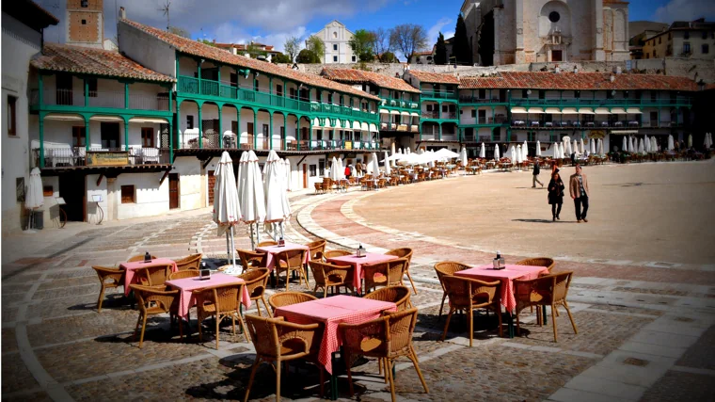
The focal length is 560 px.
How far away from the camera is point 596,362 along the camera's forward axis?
6441mm

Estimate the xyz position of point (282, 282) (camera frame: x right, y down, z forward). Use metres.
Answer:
(-1.65, 1.80, 12.23)

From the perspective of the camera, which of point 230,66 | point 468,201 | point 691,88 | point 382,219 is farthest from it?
point 691,88

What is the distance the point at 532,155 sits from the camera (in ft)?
232

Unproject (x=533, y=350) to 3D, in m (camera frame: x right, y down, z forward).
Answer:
(2.24, 1.90, 7.07)

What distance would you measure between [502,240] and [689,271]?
5.64 m

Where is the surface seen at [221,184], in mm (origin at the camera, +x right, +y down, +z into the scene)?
(-3158, -393, 12914)

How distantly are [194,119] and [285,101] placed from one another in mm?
9880

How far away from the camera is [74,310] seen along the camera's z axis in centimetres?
990

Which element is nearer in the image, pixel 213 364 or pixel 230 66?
pixel 213 364

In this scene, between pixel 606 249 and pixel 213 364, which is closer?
pixel 213 364

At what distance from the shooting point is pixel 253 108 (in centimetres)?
3816

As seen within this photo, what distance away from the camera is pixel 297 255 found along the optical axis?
38.3 ft

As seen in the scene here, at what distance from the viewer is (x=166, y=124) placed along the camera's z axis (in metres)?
32.0

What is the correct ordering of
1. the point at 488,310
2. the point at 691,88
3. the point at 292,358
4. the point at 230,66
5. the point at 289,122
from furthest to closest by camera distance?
the point at 691,88
the point at 289,122
the point at 230,66
the point at 488,310
the point at 292,358

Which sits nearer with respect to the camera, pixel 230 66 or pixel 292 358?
pixel 292 358

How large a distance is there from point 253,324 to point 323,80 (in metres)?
46.6

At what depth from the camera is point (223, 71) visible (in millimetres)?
36406

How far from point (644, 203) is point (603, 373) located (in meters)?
20.1

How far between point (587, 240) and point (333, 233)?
822 centimetres

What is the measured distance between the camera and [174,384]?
616 centimetres

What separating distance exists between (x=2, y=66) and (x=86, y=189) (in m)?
24.4

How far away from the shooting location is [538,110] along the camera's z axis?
73.2 meters
